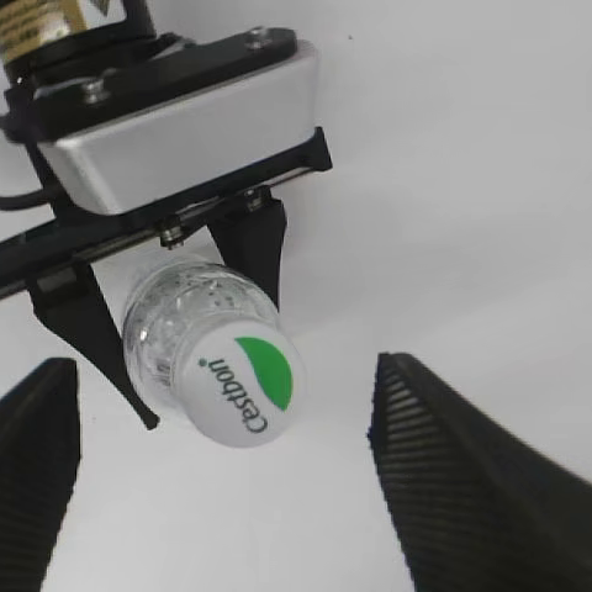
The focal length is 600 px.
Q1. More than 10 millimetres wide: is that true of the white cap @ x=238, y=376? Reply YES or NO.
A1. YES

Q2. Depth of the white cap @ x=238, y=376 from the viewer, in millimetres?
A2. 140 millimetres

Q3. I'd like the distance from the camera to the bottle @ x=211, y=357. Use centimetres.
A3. 13.8 centimetres

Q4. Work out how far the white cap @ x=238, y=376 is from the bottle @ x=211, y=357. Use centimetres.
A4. 0.8 centimetres

